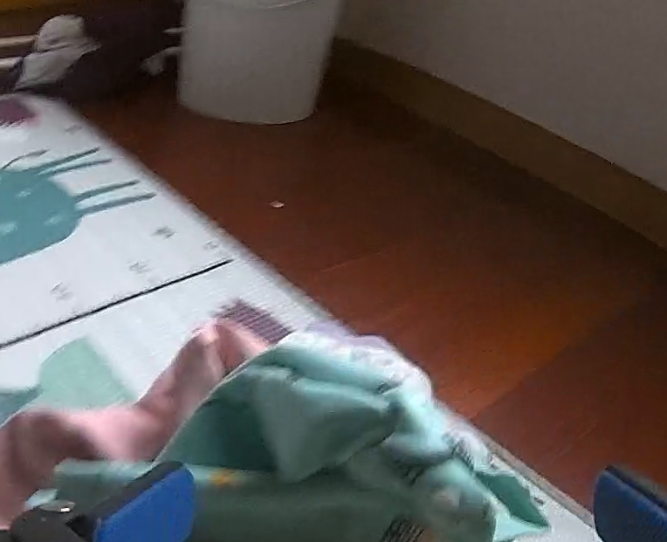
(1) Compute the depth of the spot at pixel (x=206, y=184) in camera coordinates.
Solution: 0.927 m
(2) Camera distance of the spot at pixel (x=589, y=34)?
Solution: 1.074 m
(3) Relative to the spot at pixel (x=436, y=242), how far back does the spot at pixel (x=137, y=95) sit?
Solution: 0.293 m
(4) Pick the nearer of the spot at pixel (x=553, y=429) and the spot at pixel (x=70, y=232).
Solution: the spot at pixel (x=553, y=429)
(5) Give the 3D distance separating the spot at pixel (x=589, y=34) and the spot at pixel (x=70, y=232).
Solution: 0.929 m
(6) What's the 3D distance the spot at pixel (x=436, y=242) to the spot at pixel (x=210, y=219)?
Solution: 0.312 m
